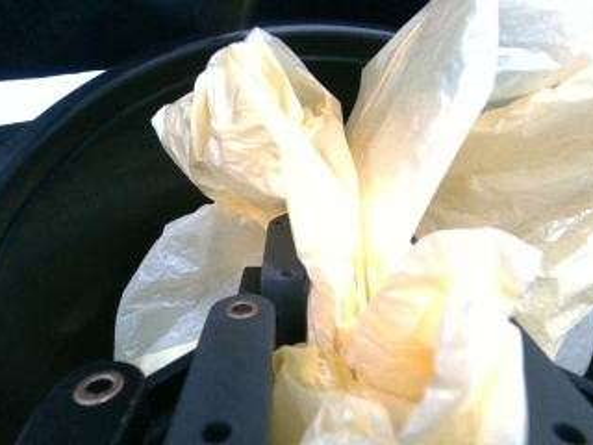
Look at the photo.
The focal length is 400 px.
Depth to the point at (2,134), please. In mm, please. 429 millimeters
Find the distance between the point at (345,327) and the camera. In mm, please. 86 millimeters
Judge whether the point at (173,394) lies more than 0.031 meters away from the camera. yes
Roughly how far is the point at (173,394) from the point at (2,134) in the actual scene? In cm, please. 48.1 centimeters
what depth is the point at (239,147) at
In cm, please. 11.0 centimeters
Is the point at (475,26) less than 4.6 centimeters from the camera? no
